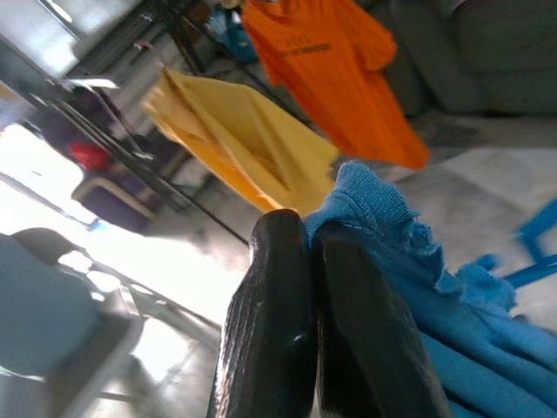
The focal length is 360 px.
The depth gap between the point at (508, 304) and the farther point at (7, 295) is 78.1 centimetres.
The camera sees the point at (326, 253) at a depth of 7.6 centimetres.
Judging by eye, the point at (297, 157) is 85.9 centimetres from the camera.
The distance between the lens and the point at (388, 139) is 105.5 centimetres.
The point at (478, 296) lies at roughly 11.8 centimetres from the camera.
